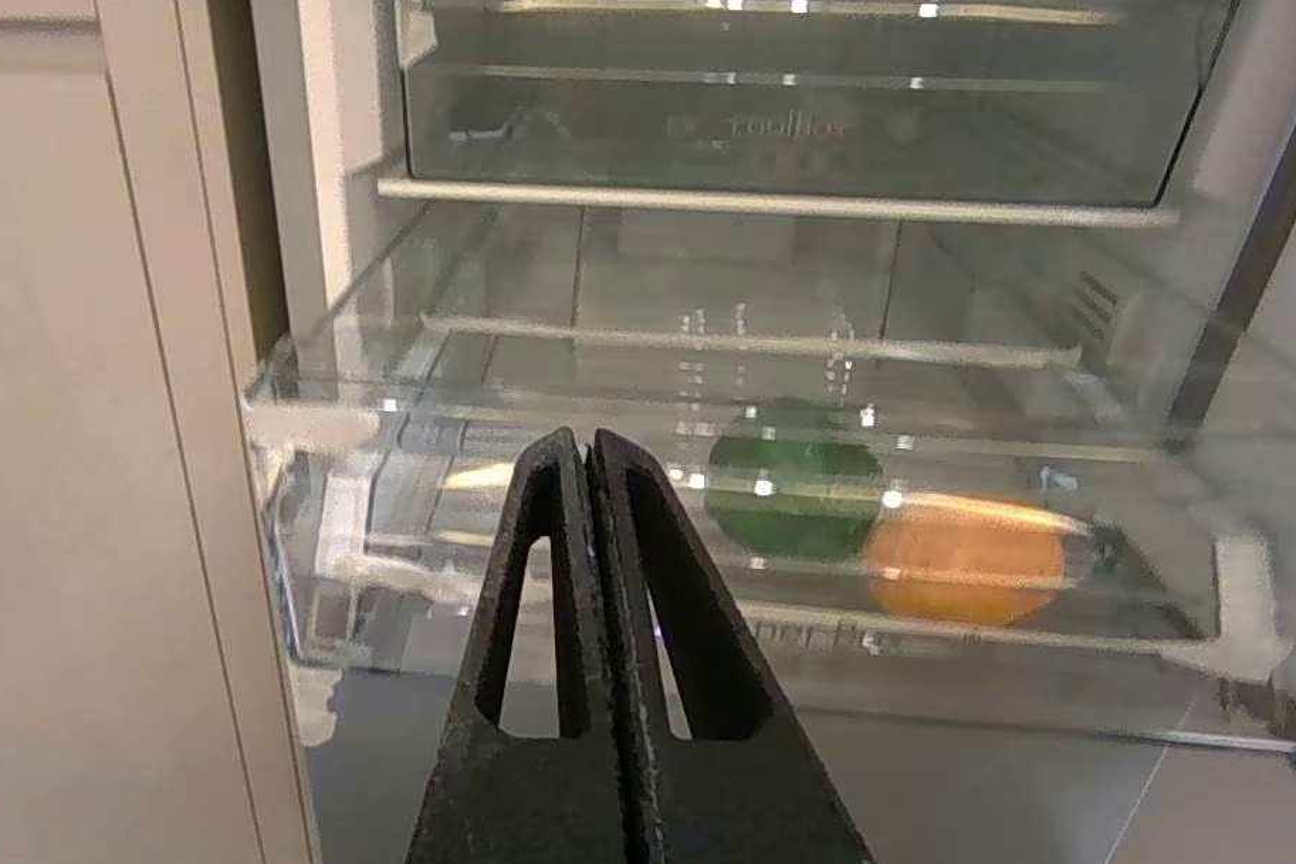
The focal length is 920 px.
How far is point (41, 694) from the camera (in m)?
0.843
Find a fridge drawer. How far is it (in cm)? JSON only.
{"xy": [992, 91], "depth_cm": 49.8}
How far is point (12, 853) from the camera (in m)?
0.977
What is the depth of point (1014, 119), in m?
0.505
